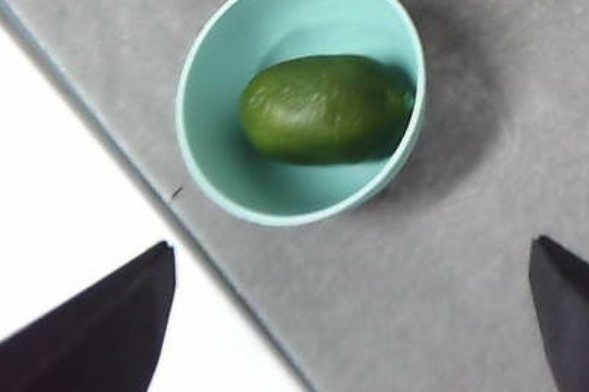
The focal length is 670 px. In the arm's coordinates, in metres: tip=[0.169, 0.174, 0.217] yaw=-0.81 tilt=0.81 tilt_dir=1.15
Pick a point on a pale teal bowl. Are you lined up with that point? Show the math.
Pale teal bowl: at (301, 11)
Spot straight below the gripper: (515, 318)
Error right in the picture: about -0.088 m
Error up in the picture: about 0.146 m
Picture right, in the arm's axes = (cos(yaw), sin(yaw)) = (cos(-0.81), sin(-0.81)) = (0.689, -0.724)
Picture up, in the arm's axes = (-sin(yaw), cos(yaw)) = (0.724, 0.689)
Move = error right * picture right + error up * picture up = -0.088 * (0.689, -0.724) + 0.146 * (0.724, 0.689) = (0.045, 0.164) m
New position = tip + move = (0.169, 0.174) + (0.045, 0.164) = (0.214, 0.338) m
Length of the move = sqrt(0.045^2 + 0.164^2) = 0.170 m
Lined up (within 0.02 m)? 0.170 >= 0.02, so no
